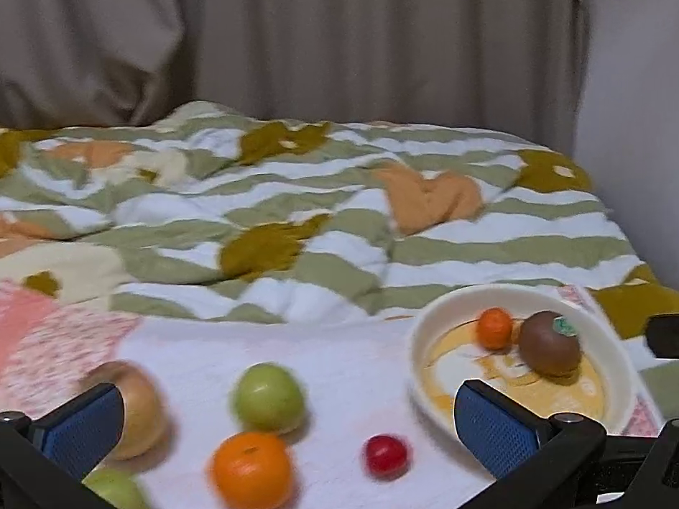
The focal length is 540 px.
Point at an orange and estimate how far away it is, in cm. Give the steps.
Location: (251, 467)
Endpoints: (215, 486), (290, 459)
Span in the image = √((290 − 215)² + (486 − 459)²) = 80 px
Real span ≈ 5.1 cm
Distance from the camera = focal length × real span ÷ span in the image = 540 × 5.1 ÷ 80 = 34.4 cm
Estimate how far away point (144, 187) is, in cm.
105.1
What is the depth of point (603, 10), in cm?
106.8
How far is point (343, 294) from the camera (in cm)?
77.3
